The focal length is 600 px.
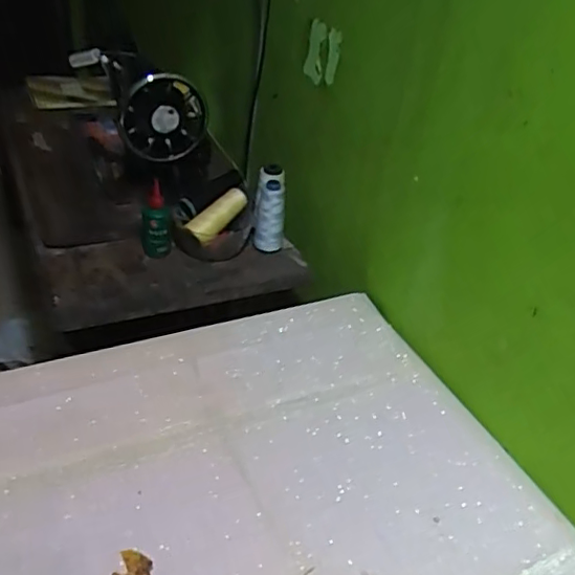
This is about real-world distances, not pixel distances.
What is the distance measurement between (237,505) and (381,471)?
155 millimetres

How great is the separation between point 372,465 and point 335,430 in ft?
0.18

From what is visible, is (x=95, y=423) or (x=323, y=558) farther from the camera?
(x=95, y=423)

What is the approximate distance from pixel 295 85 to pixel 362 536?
2.336 ft

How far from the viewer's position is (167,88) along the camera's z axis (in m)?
0.86

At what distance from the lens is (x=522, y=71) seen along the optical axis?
1.882 feet

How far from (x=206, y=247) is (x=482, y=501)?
0.51 m

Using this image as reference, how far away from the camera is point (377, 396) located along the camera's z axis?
0.71 m

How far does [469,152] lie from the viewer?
647 mm

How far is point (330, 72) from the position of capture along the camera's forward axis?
0.84m

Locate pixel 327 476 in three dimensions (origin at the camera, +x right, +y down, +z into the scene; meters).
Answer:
(0.041, 0.195, 0.624)

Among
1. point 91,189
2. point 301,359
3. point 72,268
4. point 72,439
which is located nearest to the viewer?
point 72,439

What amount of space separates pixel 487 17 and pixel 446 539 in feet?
1.67

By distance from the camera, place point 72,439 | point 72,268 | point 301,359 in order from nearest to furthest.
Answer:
point 72,439, point 301,359, point 72,268

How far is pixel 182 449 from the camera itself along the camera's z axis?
0.64 metres

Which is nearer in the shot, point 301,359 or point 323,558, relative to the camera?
point 323,558

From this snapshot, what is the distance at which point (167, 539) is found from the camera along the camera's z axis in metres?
0.56

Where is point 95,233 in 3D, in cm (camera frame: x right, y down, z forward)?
(-31.1, -8.8, 97.8)

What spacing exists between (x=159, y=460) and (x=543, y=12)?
0.56 metres

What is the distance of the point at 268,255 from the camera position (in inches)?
36.99

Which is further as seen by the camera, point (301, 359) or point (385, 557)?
point (301, 359)

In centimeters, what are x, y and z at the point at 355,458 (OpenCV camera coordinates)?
(7.2, 18.2, 64.3)

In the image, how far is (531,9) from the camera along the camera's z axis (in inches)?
21.61
